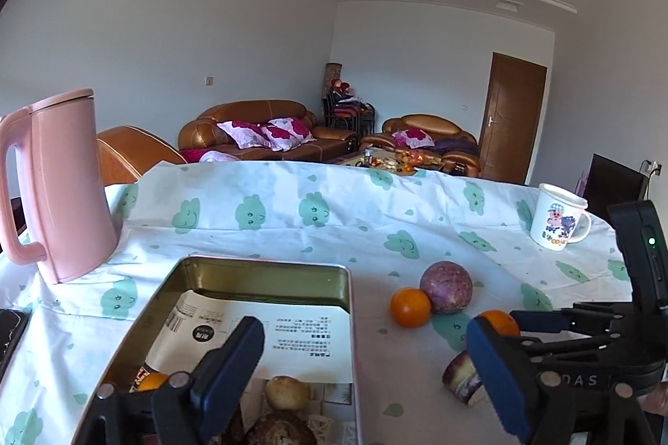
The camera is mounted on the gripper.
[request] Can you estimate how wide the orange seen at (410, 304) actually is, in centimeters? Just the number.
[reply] 3.4
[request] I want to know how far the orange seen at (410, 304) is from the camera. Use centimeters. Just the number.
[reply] 23.2
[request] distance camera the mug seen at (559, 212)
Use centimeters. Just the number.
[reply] 39.6
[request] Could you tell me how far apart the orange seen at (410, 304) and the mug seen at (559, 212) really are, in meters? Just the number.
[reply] 0.344
